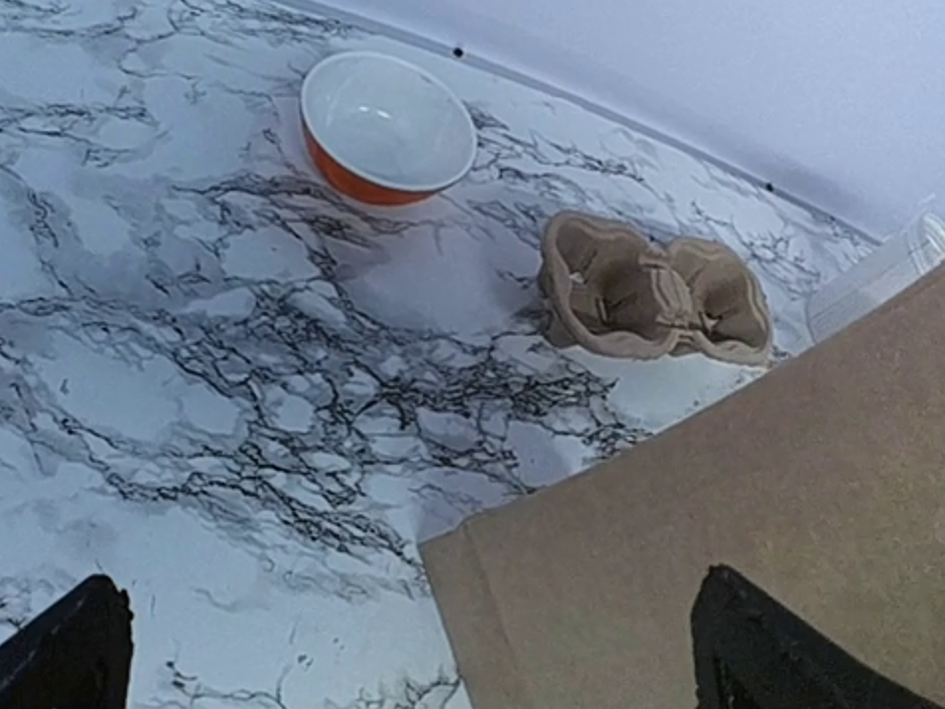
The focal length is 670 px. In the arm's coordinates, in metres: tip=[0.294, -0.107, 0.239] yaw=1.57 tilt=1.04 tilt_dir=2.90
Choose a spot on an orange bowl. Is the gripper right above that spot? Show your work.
Orange bowl: pixel (390, 132)
Going straight down, the gripper lands at: (222, 631)
Gap right in the image ≈ 0.075 m
Gap up in the image ≈ 0.315 m
Image right, in the arm's axes = (cos(yaw), sin(yaw)) = (cos(1.57), sin(1.57)) = (0.001, 1.000)
Image up, in the arm's axes = (-sin(yaw), cos(yaw)) = (-1.000, 0.001)
Move = gap right · image right + gap up · image up = 0.075 · (0.001, 1.000) + 0.315 · (-1.000, 0.001) = (-0.315, 0.075) m
New position = tip + move = (0.294, -0.107) + (-0.315, 0.075) = (-0.021, -0.032) m
Length of the move = √((-0.315)² + 0.075²) = 0.324 m
Lined up (within 0.02 m)? 0.324 ≥ 0.02, so no
